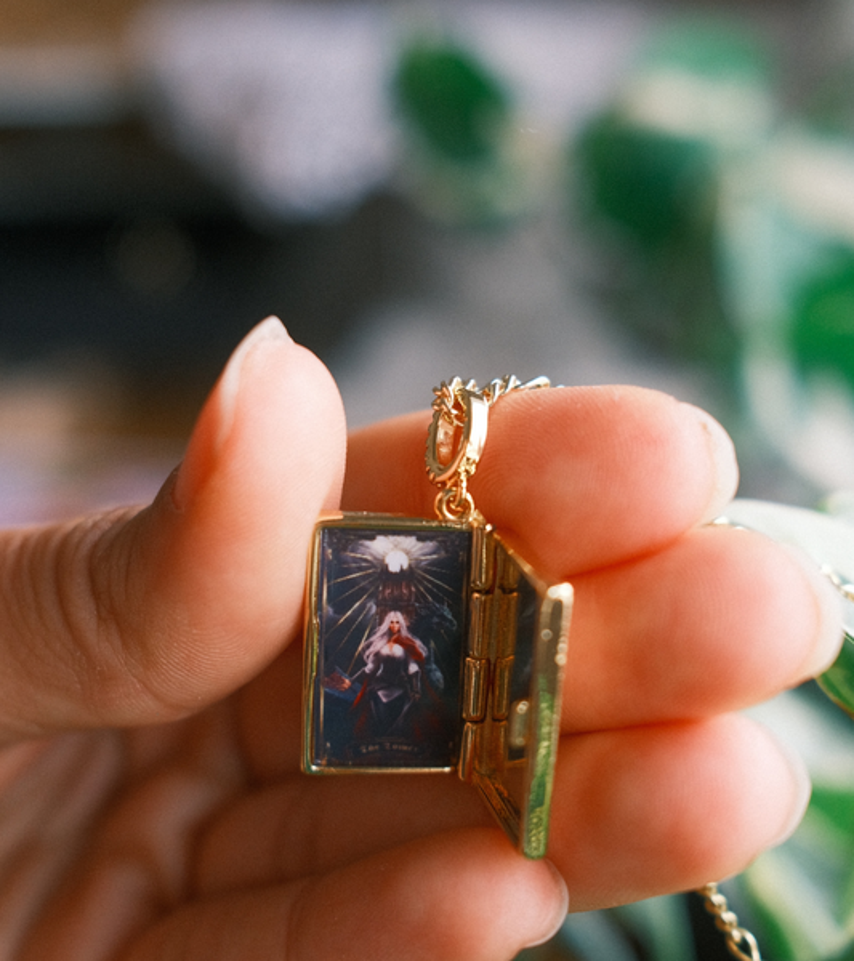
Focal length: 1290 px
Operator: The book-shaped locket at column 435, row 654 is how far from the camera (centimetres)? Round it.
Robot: about 10 centimetres
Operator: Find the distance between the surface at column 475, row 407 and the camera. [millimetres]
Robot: about 99 millimetres
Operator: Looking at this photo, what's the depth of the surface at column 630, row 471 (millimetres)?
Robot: about 92 millimetres
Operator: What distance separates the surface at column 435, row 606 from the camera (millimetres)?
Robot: about 98 millimetres
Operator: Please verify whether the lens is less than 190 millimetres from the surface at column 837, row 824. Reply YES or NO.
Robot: YES
